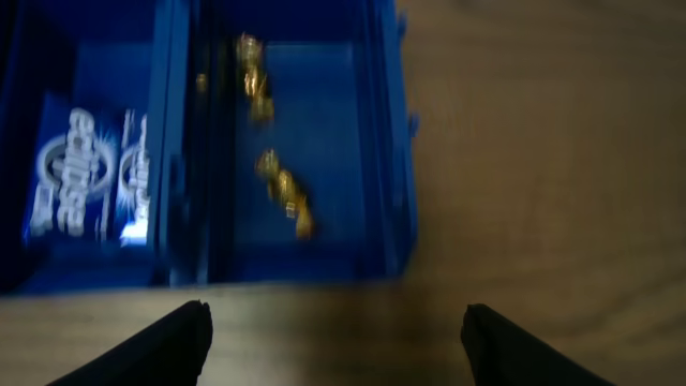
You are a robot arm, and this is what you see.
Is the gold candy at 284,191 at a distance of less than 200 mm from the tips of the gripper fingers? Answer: yes
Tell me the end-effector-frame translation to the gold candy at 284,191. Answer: left: 37 mm, down: 24 mm, forward: 115 mm
